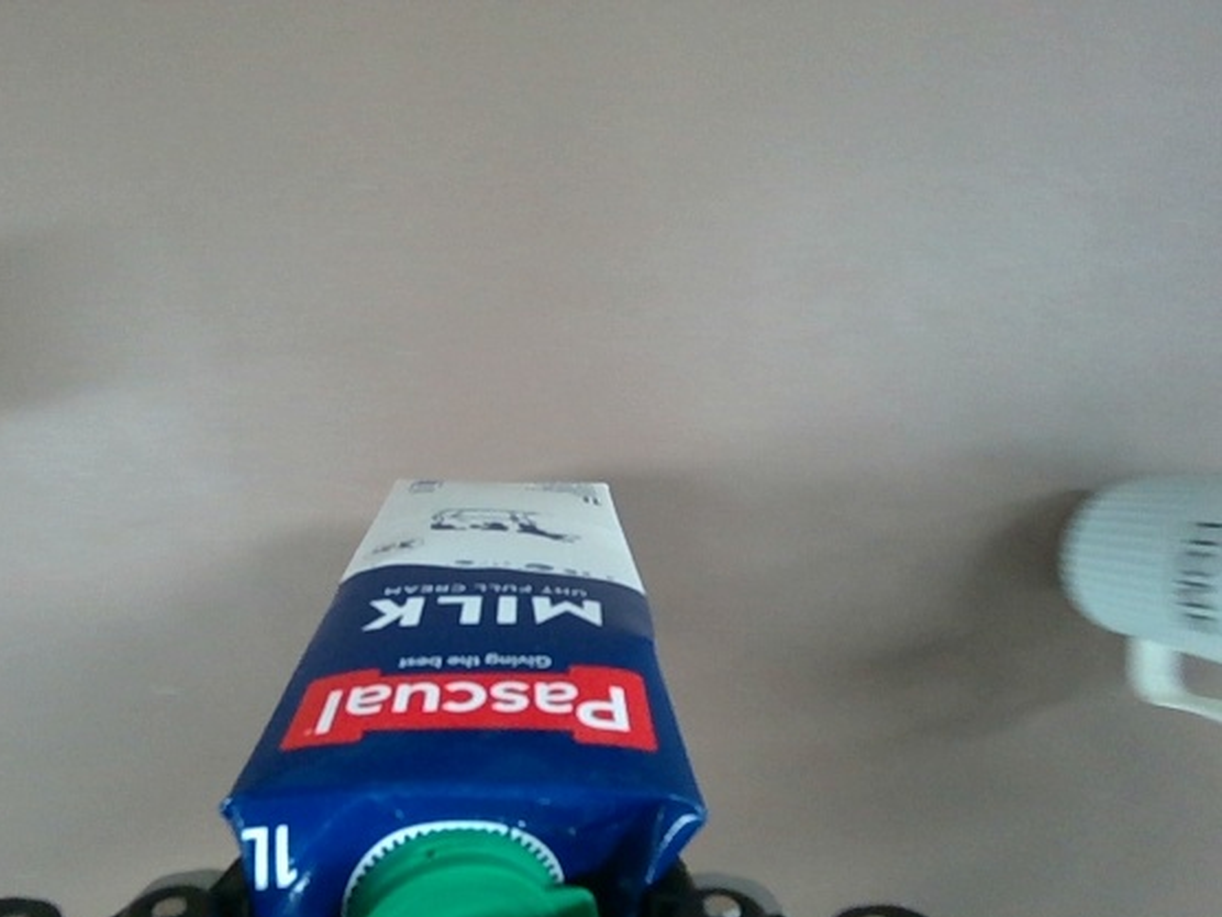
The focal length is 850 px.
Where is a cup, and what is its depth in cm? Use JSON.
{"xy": [1143, 561], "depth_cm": 35.4}
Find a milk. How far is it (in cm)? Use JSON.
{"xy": [475, 704], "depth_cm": 13.2}
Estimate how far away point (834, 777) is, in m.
0.438
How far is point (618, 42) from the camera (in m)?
0.392
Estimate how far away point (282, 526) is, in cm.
41.1
